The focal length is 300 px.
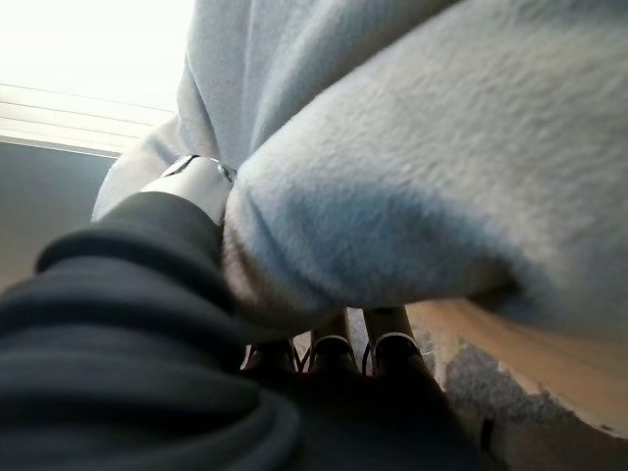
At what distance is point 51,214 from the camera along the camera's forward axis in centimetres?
79.3

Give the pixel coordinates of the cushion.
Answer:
[442,147]

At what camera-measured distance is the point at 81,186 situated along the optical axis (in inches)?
31.77
